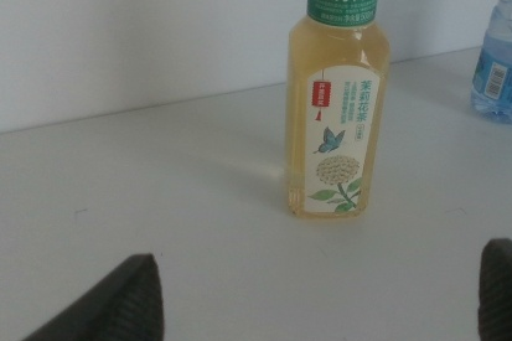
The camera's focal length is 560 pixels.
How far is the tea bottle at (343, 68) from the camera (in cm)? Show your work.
Real span ≈ 5.8 cm
Opposite edges: (287, 67), (386, 70)
Span in pixels = √((386 - 287)² + (70 - 67)²) = 99 px
Distance = focal length × real span / span in pixels = 560 × 5.8 / 99 = 32.8 cm
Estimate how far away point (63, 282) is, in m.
0.342
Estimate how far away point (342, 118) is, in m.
0.335
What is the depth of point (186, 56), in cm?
49.6
